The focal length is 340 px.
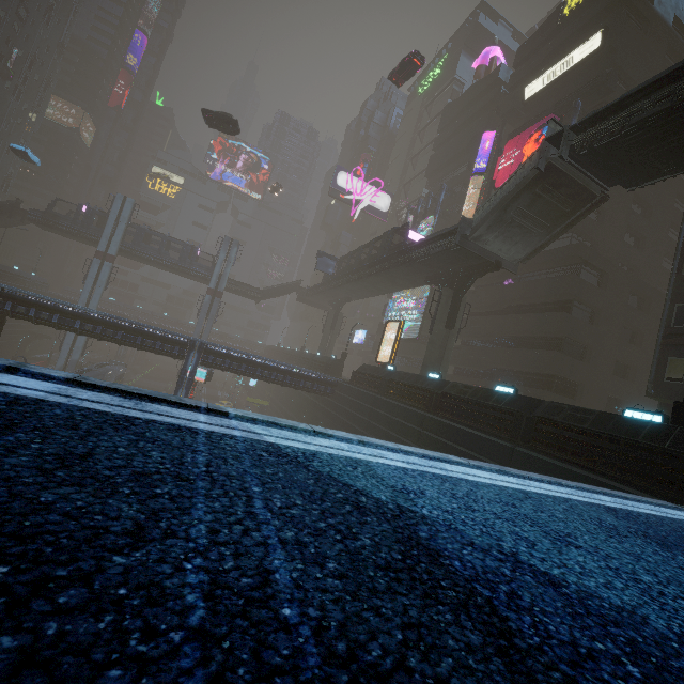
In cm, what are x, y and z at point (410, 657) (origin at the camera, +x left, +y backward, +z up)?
(-21, -106, -98)

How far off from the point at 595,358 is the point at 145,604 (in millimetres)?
32902

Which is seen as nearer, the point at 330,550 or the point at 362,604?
the point at 362,604

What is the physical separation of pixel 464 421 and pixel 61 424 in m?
18.5

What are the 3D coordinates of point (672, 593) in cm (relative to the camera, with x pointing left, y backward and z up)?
(-215, -223, -164)

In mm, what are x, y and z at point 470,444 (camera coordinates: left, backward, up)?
(-5951, -15805, -4717)

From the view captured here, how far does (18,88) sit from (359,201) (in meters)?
62.8

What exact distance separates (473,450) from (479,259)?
14.3 metres

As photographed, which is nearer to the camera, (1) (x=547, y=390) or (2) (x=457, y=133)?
(1) (x=547, y=390)

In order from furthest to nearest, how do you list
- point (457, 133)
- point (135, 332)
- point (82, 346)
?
1. point (457, 133)
2. point (82, 346)
3. point (135, 332)

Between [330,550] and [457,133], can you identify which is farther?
[457,133]

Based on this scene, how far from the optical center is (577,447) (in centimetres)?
1205

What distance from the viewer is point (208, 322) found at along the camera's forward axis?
4956 cm

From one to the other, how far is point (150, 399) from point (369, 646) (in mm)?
3173

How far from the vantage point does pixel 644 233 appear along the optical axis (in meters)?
30.9

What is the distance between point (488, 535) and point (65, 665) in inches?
91.1

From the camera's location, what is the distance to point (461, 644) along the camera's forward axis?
1183mm

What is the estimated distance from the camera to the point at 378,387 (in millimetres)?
26266

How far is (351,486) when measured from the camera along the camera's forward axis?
2506 millimetres

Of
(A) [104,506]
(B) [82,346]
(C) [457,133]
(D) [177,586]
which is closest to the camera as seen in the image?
(D) [177,586]

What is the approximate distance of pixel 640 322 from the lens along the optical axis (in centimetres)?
2877

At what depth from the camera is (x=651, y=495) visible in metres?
9.84

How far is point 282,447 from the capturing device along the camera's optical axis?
304cm
